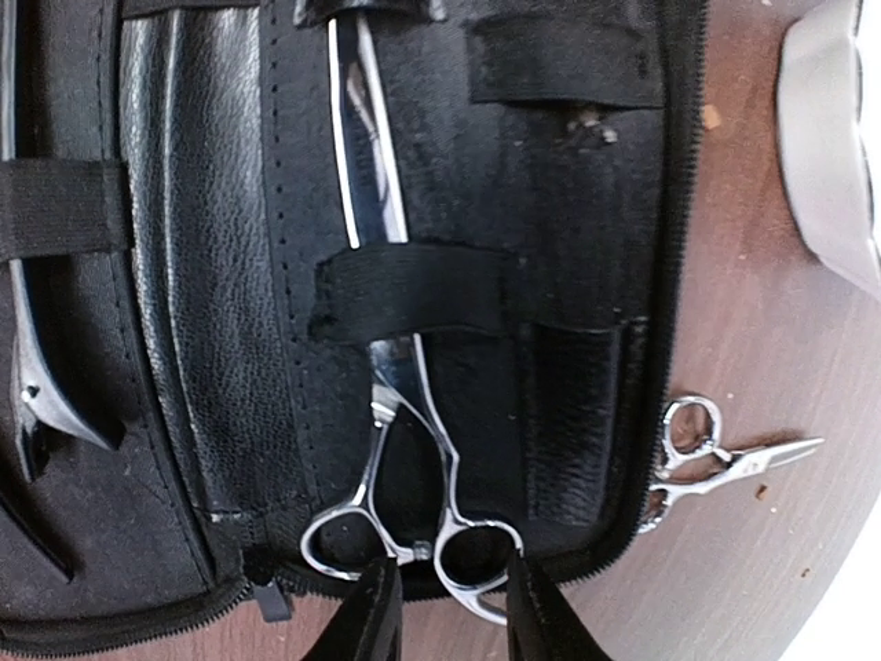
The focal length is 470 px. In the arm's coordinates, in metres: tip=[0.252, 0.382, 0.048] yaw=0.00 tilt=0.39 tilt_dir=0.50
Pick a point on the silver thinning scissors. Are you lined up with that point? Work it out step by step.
Silver thinning scissors: at (362, 131)
Where the gripper would land: (434, 540)
Gap right in the image ≈ -0.011 m
Gap up in the image ≈ 0.093 m
Image right, in the arm's axes = (cos(yaw), sin(yaw)) = (cos(0.00), sin(0.00)) = (1.000, 0.000)
Image up, in the arm's axes = (-sin(yaw), cos(yaw)) = (0.000, 1.000)
Move = gap right * image right + gap up * image up = -0.011 * (1.000, 0.000) + 0.093 * (0.000, 1.000) = (-0.011, 0.093) m
Goal = tip + move = (0.252, 0.382) + (-0.011, 0.093) = (0.241, 0.475) m
Distance to move = sqrt((-0.011)^2 + 0.093^2) = 0.094 m
Lined up (within 0.02 m)? 0.094 >= 0.02, so no
